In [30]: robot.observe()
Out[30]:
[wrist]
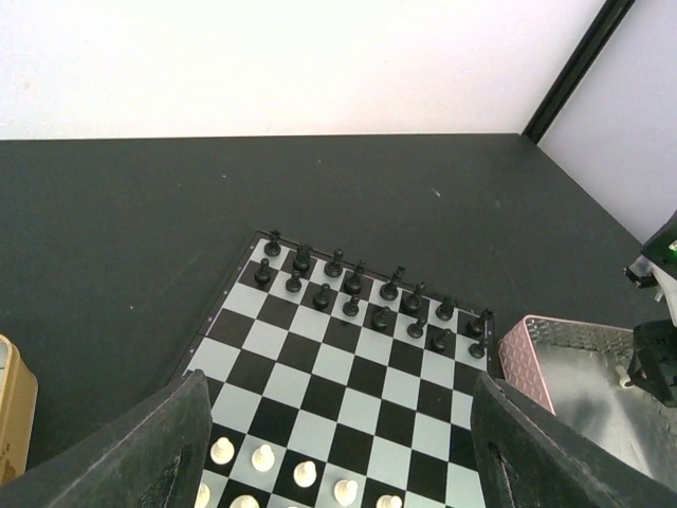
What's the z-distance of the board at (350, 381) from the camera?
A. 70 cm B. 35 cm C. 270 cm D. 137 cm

B. 35 cm

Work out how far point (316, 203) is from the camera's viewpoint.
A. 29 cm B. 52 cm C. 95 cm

B. 52 cm

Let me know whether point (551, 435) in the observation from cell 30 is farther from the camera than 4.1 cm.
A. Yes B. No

A. Yes

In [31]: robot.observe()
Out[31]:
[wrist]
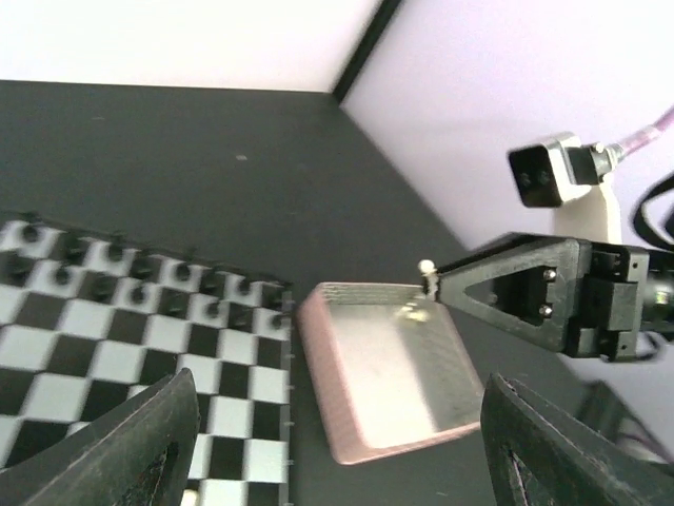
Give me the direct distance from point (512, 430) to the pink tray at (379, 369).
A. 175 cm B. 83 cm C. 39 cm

C. 39 cm

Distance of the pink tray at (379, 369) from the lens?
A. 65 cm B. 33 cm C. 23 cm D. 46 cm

D. 46 cm

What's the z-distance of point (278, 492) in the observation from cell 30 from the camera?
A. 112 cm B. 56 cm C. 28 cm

C. 28 cm

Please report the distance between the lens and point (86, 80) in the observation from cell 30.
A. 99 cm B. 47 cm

B. 47 cm

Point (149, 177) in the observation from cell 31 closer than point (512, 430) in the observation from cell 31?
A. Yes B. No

B. No

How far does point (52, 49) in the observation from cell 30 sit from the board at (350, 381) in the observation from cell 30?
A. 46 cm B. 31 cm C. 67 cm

A. 46 cm

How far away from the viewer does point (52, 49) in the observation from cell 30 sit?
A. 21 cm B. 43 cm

B. 43 cm

